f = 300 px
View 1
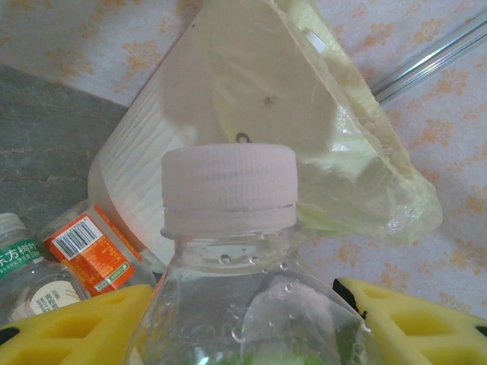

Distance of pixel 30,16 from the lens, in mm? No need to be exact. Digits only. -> 333
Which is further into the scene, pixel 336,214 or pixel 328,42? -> pixel 328,42
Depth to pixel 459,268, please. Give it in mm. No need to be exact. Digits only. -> 499
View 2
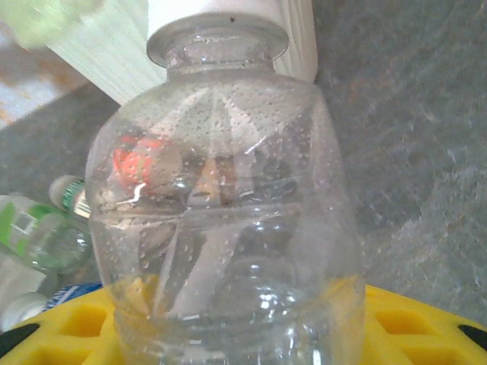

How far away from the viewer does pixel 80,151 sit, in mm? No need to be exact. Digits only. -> 429
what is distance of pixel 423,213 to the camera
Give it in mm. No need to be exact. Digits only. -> 231
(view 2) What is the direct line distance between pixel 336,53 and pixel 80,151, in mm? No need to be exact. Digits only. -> 370
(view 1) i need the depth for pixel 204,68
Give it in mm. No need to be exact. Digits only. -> 216
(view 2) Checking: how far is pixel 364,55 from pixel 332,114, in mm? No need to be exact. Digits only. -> 82
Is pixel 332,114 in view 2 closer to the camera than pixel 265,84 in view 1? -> Nope.
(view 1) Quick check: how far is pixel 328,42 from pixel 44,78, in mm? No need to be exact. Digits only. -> 376
